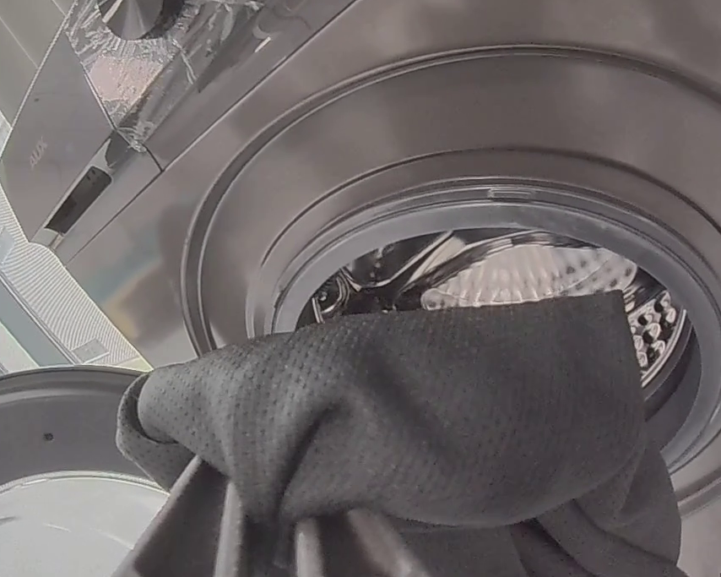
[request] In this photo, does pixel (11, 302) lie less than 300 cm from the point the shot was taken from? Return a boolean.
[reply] True
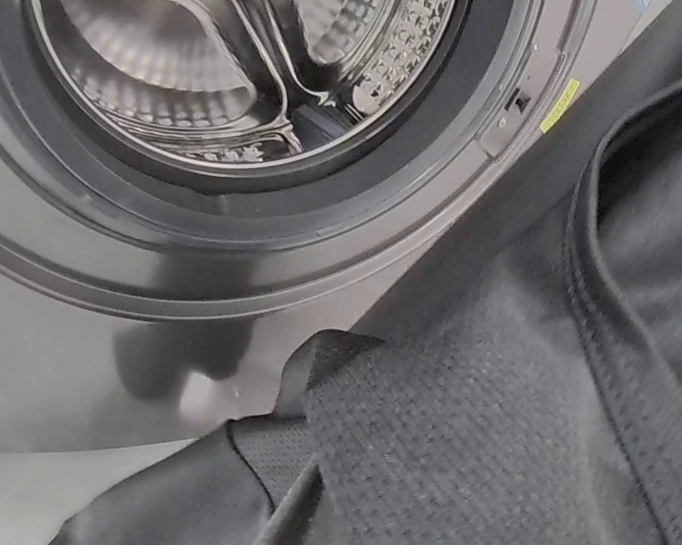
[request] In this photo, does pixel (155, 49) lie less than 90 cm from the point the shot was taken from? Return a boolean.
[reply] True
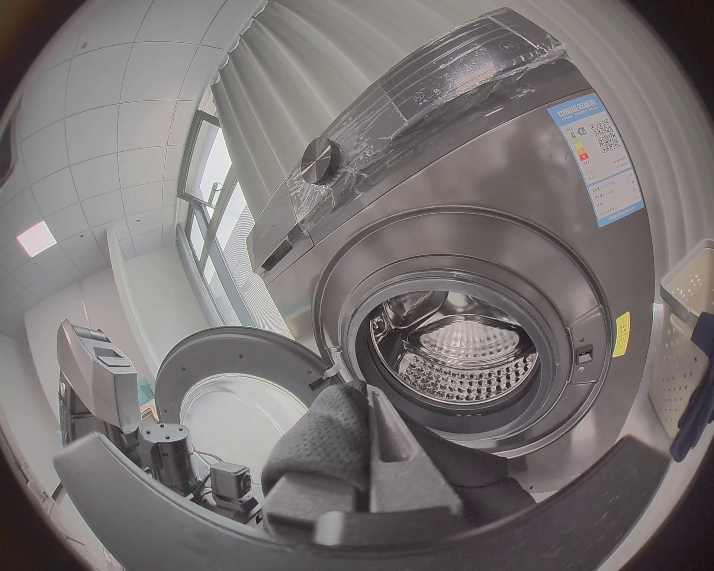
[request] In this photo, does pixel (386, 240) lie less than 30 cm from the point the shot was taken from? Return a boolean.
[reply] True
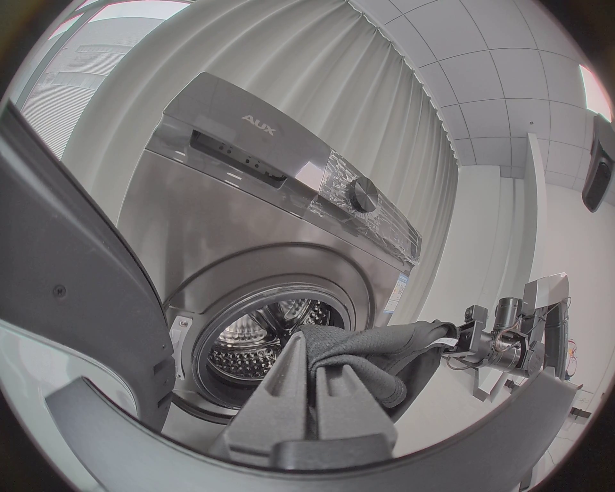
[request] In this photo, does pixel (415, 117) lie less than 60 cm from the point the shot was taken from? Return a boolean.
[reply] False
